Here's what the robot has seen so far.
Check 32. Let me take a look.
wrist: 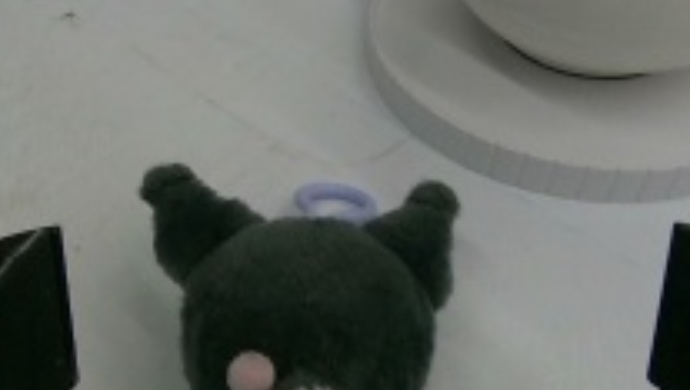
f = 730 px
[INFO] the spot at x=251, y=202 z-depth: 9.7 in
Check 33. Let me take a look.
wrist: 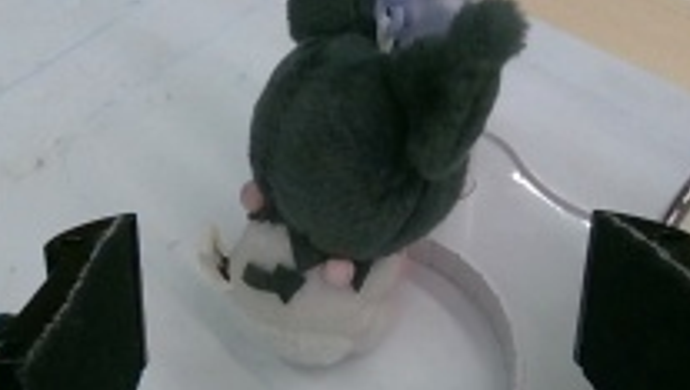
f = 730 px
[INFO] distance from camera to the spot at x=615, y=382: 4.0 in
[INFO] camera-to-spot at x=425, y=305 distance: 9.9 in
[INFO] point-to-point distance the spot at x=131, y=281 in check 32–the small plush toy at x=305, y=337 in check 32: 3.5 in
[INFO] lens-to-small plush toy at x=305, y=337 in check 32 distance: 6.1 in
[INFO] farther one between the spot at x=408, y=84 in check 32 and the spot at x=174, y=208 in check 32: The spot at x=408, y=84 in check 32
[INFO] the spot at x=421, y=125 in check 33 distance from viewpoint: 6.7 in
